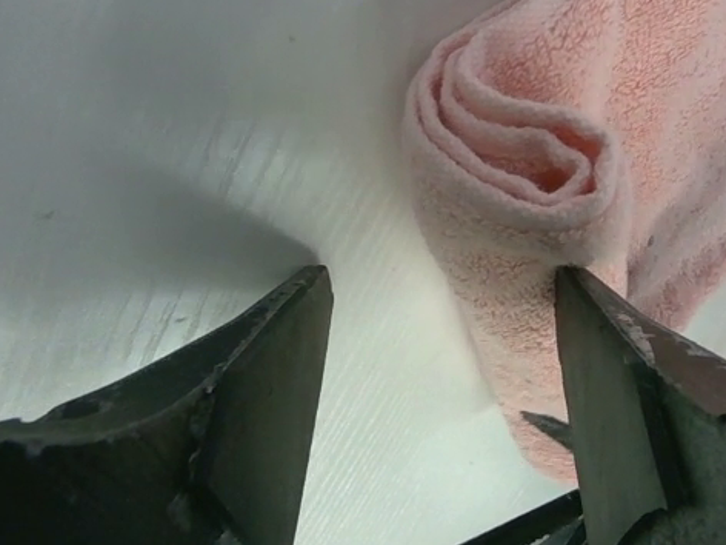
How long is a straight line from the fingertips to the pink towel near x=639, y=113 (centimetres)?

7.1

